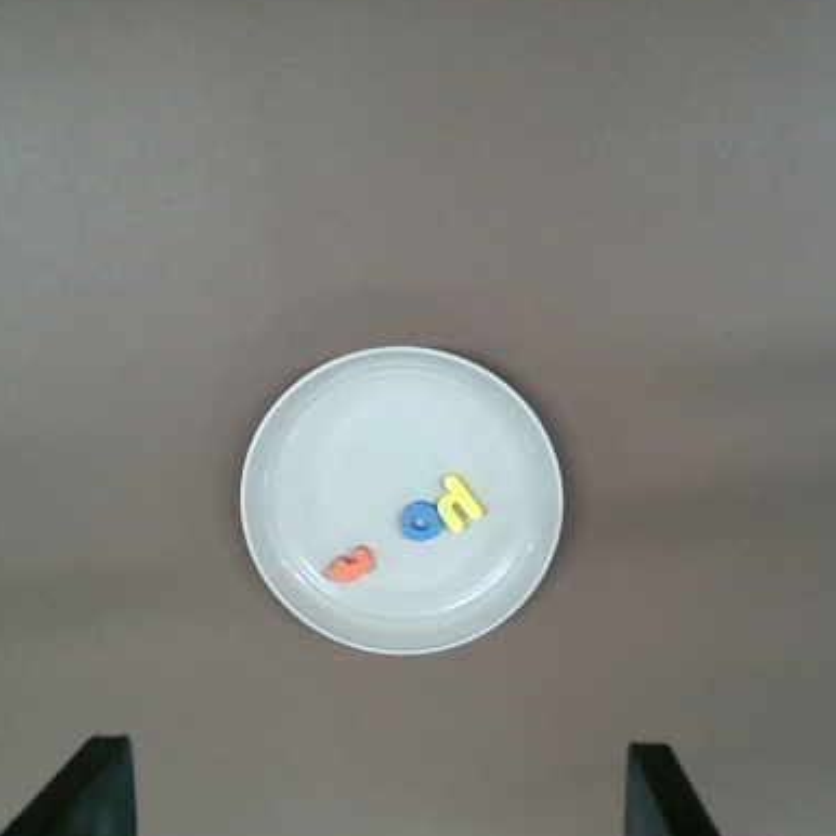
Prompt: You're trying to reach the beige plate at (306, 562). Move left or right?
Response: left

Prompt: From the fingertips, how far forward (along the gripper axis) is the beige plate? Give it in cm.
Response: 37.7

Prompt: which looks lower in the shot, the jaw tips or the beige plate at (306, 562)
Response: the jaw tips

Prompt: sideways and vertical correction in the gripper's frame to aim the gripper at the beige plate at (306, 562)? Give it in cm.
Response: 7.4 to the left, then 5.3 down

